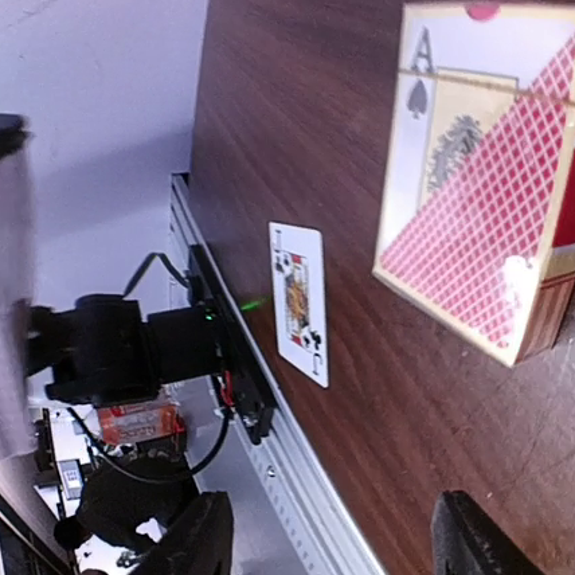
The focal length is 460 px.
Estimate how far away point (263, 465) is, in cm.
36.5
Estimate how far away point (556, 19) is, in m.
0.082
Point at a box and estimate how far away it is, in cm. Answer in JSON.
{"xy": [508, 87], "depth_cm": 9.8}
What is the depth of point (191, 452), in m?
0.717
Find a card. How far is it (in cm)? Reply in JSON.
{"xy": [296, 246], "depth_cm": 25.6}
